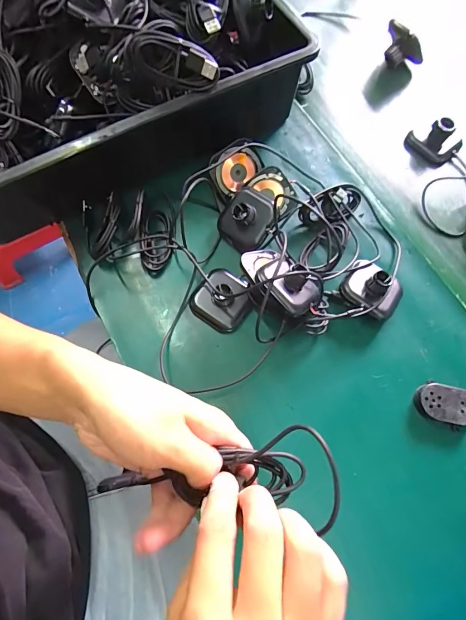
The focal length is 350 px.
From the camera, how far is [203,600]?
15.0 cm

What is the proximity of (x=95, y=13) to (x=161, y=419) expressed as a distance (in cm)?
38.1

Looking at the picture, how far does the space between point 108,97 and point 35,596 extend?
0.488 meters

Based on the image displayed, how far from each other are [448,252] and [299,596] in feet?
1.257

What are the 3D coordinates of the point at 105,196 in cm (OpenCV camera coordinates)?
(-13.9, -12.4, 38.8)

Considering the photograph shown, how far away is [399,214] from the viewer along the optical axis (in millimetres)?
418

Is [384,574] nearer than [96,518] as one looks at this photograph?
Yes

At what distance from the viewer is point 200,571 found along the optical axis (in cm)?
15.9

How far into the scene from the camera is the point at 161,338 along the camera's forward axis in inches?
14.23

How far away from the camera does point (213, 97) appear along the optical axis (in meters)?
0.346

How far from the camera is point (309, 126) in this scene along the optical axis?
45.1 cm

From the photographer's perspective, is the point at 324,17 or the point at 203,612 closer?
the point at 203,612

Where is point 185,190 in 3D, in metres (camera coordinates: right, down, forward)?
(-0.044, -0.110, 0.329)

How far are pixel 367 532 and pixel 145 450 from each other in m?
0.241

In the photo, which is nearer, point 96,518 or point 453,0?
point 96,518

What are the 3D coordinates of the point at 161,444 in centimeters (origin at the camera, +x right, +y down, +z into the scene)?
(-3.8, 7.3, 18.8)

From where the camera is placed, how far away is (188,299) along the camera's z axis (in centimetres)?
37.4

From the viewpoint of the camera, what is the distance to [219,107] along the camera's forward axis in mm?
353

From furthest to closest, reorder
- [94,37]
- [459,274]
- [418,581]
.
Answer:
[459,274] → [94,37] → [418,581]

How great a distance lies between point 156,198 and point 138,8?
0.167m

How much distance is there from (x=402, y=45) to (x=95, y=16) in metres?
0.379

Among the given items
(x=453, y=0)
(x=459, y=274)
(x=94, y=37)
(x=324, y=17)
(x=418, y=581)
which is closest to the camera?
(x=418, y=581)

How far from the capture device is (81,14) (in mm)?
332
